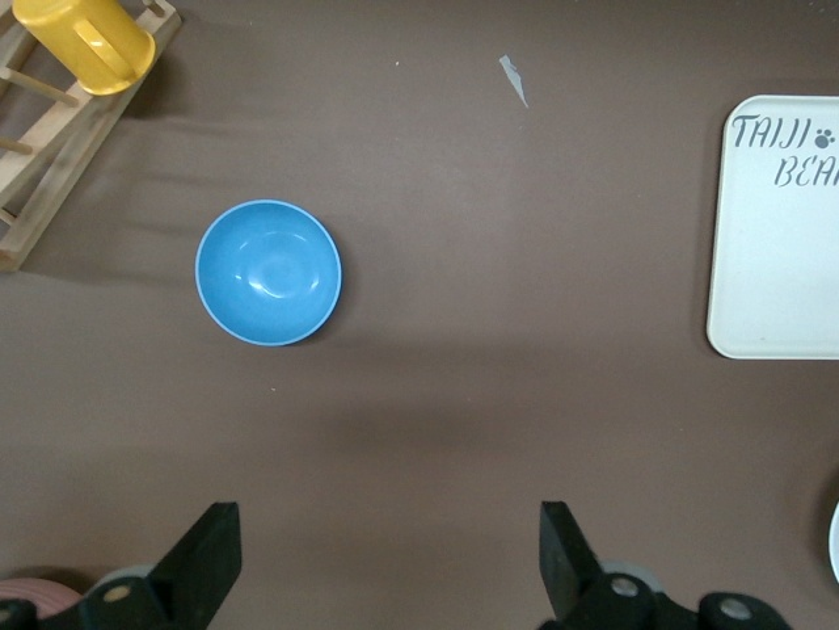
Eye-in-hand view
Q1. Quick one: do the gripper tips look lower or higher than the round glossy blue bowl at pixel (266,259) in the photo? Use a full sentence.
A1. The gripper tips are lower in the photo.

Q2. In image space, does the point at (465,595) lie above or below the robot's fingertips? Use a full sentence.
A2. In the image, the point at (465,595) is below the robot's fingertips.

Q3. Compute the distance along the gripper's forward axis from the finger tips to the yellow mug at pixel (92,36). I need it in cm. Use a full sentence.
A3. Looking down the gripper's axis, the fingertips are behind the yellow mug at pixel (92,36) by 24.6 centimeters.

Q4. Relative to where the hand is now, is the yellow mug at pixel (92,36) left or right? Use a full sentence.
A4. From the hand's current position, the yellow mug at pixel (92,36) is to the left.

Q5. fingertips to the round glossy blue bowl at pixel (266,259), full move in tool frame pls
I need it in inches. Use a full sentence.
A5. Measured from the fingertips in the gripper frame, the round glossy blue bowl at pixel (266,259) lies 5.7 inches to the left, 3.7 inches up and 13.7 inches forward.

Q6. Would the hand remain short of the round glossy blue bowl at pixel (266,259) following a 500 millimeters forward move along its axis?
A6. No

